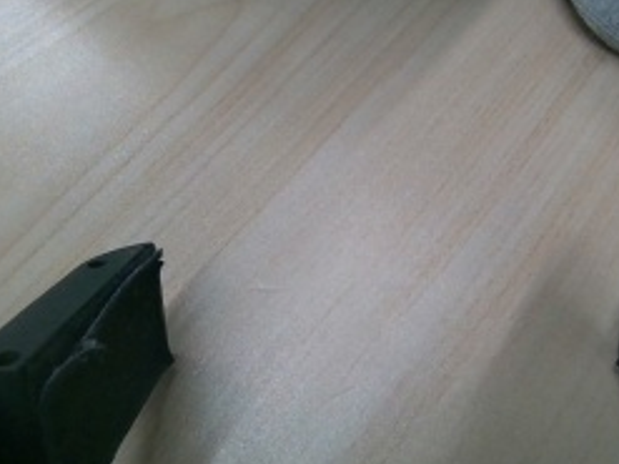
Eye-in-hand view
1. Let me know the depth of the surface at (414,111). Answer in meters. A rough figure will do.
0.13 m
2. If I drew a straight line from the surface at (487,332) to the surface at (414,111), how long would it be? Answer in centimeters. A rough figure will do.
5 cm
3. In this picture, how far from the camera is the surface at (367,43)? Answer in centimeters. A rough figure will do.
14 cm
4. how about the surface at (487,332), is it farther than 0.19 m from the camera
nope
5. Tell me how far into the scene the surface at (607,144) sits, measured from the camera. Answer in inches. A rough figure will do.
5 in
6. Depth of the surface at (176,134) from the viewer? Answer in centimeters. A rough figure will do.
13 cm
